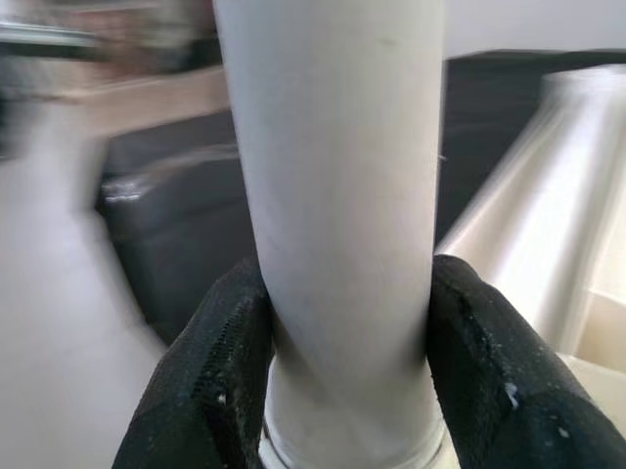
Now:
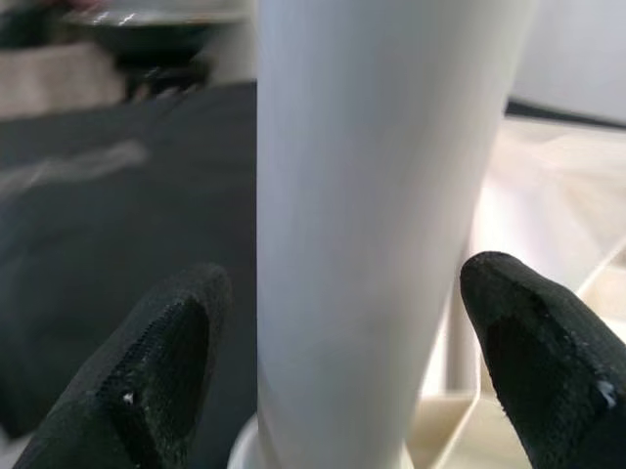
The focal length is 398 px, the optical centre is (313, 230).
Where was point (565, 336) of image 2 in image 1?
on the gripper
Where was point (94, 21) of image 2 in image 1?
hidden
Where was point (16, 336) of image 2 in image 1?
[158, 276]
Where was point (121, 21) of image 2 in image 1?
hidden
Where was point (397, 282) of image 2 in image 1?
moved
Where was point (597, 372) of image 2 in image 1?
on the gripper
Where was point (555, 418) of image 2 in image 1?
on the gripper
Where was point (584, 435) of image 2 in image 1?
on the gripper
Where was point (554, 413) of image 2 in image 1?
on the gripper
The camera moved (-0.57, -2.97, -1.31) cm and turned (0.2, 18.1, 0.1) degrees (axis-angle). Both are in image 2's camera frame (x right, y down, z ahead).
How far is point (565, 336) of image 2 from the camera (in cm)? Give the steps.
Same point in image 1: it moves with the camera, so can't triangulate
Estimated depth ≈ 6.6 cm
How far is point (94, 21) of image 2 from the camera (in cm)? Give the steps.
Same point in image 1: hidden, so can't triangulate
Estimated depth ≈ 84.3 cm
